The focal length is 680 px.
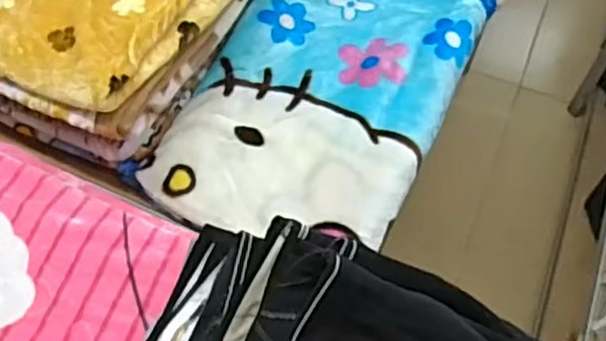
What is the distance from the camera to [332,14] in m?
1.337

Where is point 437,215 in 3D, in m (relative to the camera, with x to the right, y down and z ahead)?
(0.327, 0.106, 1.712)

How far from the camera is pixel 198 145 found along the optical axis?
1.166m

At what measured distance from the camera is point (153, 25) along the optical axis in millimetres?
1066

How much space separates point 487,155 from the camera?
5.771 ft

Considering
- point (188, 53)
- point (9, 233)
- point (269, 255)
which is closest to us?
point (269, 255)

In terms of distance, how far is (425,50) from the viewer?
4.100 ft

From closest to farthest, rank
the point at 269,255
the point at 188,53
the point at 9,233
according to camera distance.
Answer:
1. the point at 269,255
2. the point at 9,233
3. the point at 188,53

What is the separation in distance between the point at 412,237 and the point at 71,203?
90.3 centimetres

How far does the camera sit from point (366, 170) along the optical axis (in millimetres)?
1123

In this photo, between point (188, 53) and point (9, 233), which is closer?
point (9, 233)

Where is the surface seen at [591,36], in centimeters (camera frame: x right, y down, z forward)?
(83.3, -39.1, 202.2)

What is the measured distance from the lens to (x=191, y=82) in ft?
4.010

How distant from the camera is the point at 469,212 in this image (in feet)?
5.564

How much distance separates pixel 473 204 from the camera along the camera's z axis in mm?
1703

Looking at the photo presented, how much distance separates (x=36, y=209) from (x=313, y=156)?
1.506ft

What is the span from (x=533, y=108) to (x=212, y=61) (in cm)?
96.4

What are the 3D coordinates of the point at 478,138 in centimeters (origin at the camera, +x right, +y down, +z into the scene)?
(45.0, -8.5, 179.5)

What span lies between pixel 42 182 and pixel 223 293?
0.485 meters

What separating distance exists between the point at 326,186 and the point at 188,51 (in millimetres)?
331

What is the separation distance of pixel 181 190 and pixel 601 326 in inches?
26.99
